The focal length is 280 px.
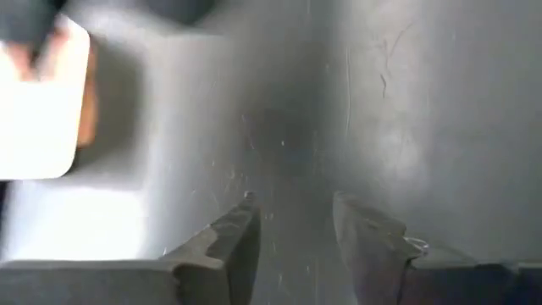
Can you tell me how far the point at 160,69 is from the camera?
28.8cm

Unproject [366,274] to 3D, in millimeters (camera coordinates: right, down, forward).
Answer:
(26, 34, 77)

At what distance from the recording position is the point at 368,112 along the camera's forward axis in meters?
0.220

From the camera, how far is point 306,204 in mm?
226

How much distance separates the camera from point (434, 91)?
0.208m

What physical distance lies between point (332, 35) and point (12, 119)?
0.976 ft

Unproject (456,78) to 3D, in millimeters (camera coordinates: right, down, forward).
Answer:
(137, -58, 204)

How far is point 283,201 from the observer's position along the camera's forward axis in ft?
0.761

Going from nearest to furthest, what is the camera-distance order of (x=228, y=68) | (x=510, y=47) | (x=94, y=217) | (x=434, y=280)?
1. (x=434, y=280)
2. (x=510, y=47)
3. (x=228, y=68)
4. (x=94, y=217)

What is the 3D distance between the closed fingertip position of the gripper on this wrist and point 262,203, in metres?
0.131

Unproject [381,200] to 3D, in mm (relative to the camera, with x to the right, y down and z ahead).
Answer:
(83, 34, 209)

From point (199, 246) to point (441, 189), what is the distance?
7.64 inches

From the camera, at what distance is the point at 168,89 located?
282mm

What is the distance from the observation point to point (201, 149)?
261mm

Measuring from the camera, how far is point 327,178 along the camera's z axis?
22.3 cm

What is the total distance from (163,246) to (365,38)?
0.261 m

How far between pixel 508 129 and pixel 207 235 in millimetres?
222

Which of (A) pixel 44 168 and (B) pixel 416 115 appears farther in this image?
(A) pixel 44 168

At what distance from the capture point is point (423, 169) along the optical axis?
203 millimetres

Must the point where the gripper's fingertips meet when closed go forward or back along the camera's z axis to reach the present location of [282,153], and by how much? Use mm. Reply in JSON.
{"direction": "forward", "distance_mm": 127}

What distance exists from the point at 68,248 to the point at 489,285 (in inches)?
14.53

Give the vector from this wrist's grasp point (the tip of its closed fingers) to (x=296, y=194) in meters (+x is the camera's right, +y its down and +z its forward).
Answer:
(0.009, 0.013, 0.120)

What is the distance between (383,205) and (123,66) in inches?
11.87

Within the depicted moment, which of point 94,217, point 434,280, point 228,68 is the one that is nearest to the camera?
point 434,280

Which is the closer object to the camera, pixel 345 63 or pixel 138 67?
pixel 345 63

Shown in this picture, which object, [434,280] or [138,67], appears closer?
[434,280]

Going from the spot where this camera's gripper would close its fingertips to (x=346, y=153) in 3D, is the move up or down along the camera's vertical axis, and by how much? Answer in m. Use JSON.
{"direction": "up", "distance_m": 0.020}
